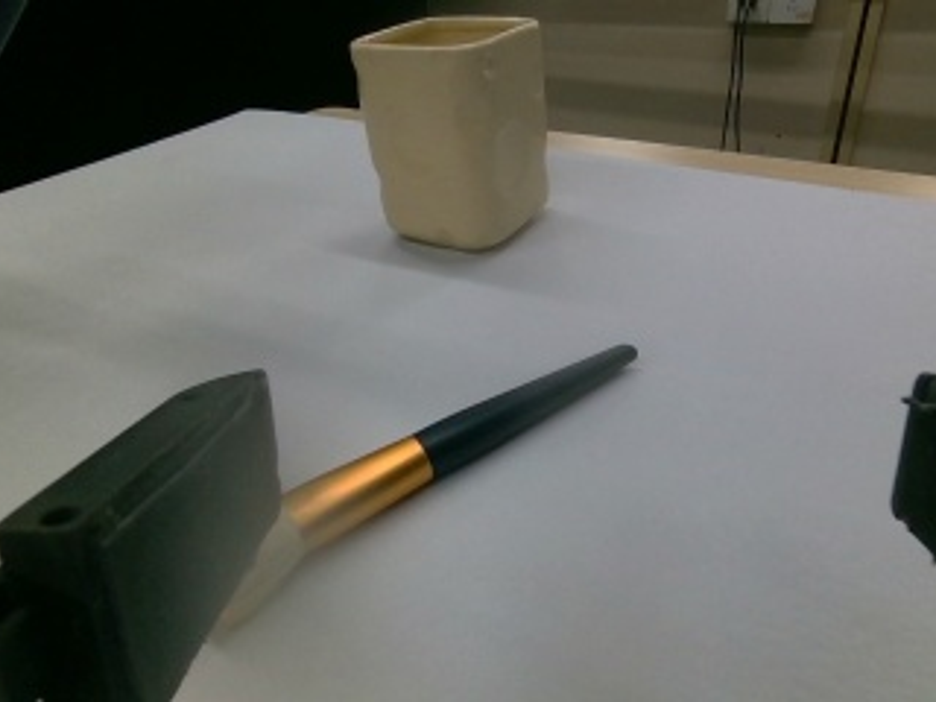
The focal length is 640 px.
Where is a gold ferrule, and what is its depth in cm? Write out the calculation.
Pixel: (352, 492)
Opposite edges: (296, 523), (424, 459)
Size in the image = √((424 − 296)² + (523 − 459)²) = 143 px
Physical size ≈ 4.4 cm
Depth = focal length × physical size ÷ size in the image = 640 × 4.4 ÷ 143 = 19.7 cm
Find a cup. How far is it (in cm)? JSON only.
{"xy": [451, 68], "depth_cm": 29.6}
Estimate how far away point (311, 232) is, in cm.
39.9
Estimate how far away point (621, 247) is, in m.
0.35
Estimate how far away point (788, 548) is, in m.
0.19
